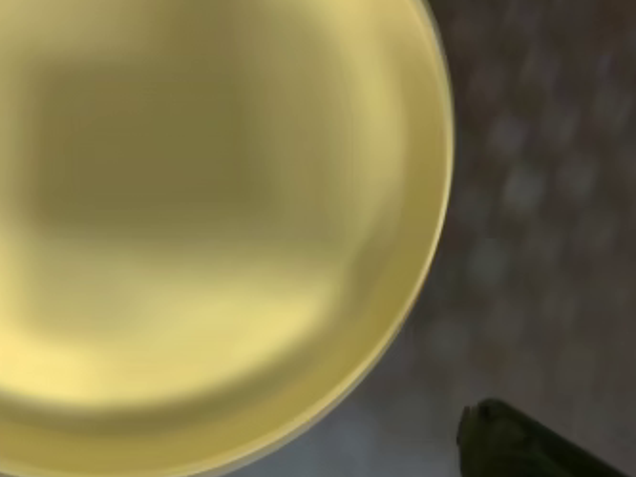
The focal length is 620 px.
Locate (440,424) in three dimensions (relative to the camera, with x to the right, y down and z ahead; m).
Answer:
(0.035, 0.055, 0.194)

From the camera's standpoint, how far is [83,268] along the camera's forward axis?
176 mm

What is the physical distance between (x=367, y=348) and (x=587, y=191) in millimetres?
91

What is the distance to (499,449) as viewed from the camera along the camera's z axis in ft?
0.294

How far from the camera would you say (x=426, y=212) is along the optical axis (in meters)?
0.176

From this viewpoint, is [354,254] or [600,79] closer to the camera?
[354,254]

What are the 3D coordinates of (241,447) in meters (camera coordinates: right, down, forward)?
(-0.020, 0.055, 0.163)

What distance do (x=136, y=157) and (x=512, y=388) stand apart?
133mm

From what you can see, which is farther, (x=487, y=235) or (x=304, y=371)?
(x=487, y=235)

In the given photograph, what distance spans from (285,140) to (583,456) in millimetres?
130

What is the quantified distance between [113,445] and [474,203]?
0.423 feet

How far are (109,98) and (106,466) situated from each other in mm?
106

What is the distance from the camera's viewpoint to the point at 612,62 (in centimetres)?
21.2

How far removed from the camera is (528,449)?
82 millimetres

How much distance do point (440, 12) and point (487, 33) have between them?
0.054 ft

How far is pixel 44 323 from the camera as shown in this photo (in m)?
0.173

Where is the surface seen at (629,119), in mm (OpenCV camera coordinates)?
(97, -38, 211)

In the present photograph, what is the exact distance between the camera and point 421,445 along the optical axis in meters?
0.192

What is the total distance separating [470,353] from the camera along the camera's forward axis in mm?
197

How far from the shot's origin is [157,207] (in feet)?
0.597
